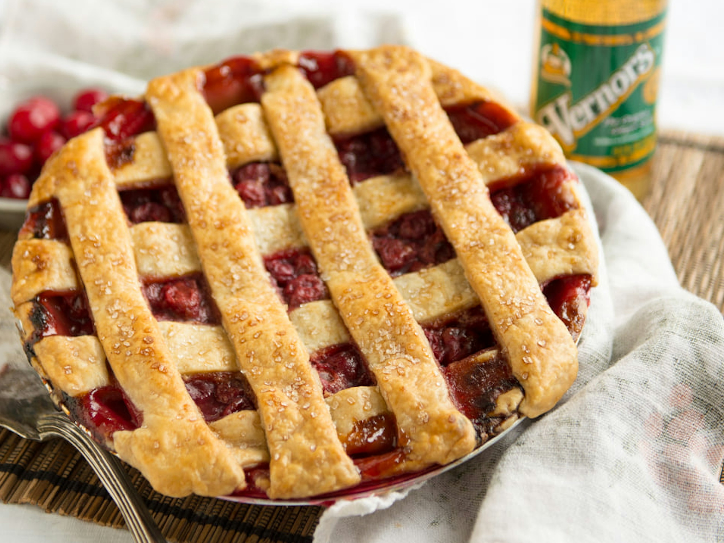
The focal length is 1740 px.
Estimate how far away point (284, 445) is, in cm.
65.3
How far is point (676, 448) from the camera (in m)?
0.685
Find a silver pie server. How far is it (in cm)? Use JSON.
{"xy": [33, 416], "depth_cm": 72.4}
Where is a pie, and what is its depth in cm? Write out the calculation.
Position in the image: (303, 272)
Edges: (12, 296), (593, 249)
Apparent size = sqrt((593 - 12)^2 + (296 - 249)^2) = 583 px
Physical size ≈ 23.8 cm
Distance from the camera = focal length * physical size / apparent size = 1740 * 23.8 / 583 = 71.0 cm
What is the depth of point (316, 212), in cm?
73.2
